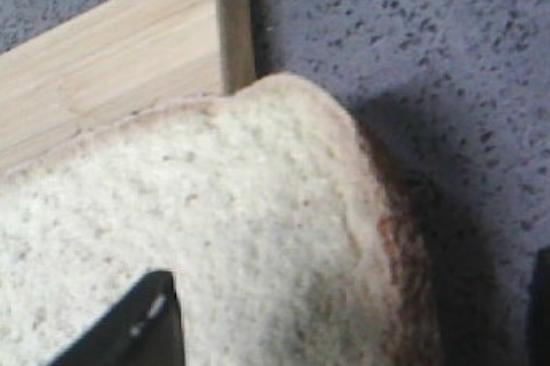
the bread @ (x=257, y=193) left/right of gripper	left
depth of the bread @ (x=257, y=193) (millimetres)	159
